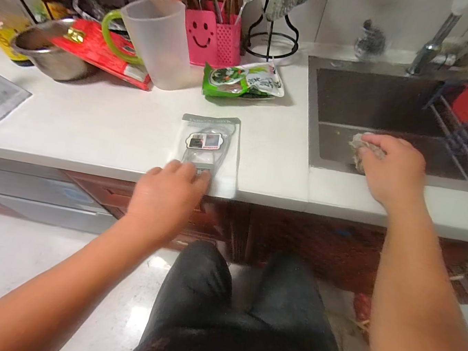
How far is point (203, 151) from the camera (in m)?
0.401
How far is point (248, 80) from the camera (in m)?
0.505
